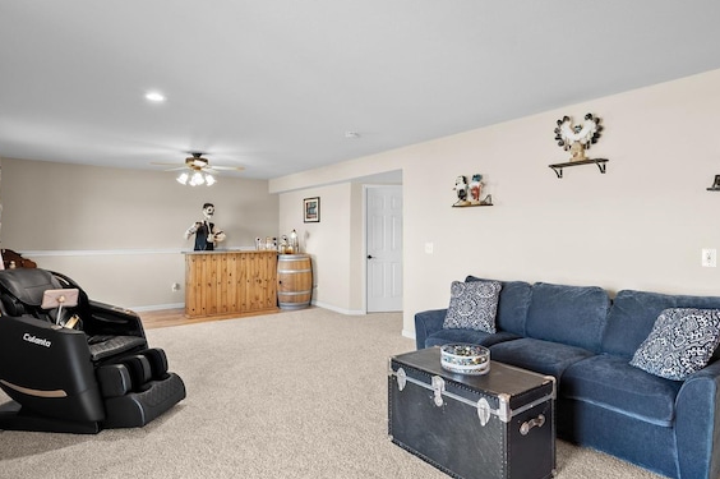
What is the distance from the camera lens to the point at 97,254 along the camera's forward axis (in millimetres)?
6277

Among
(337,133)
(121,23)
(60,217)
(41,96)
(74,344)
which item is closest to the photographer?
(121,23)

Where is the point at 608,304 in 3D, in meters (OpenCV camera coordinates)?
(1.66, 0.44, 2.91)

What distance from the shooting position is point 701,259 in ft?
9.03

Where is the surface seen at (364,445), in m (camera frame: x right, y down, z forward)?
(0.02, 1.16, 2.46)

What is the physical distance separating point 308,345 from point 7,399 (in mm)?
2479

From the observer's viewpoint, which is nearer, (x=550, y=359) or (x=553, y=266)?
(x=550, y=359)

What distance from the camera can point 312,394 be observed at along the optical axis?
10.6ft

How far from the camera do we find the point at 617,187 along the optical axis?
3.14 m

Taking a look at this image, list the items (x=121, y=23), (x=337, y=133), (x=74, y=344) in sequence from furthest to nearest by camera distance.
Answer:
(x=337, y=133) > (x=74, y=344) > (x=121, y=23)

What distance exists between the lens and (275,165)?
6.15 m

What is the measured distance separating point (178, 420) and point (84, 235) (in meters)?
4.57

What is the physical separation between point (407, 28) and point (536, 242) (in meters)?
2.26

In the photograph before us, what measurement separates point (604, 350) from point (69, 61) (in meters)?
3.72

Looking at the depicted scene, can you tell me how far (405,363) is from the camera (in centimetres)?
241

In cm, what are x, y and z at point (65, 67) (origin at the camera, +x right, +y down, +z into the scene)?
(-178, -104, 259)

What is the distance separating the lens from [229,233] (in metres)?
7.41

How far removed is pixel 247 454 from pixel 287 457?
23cm

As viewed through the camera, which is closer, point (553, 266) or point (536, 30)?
point (536, 30)

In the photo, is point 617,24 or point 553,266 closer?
point 617,24

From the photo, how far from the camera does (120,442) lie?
249 cm

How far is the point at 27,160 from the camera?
578 cm

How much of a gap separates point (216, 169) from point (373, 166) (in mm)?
1985
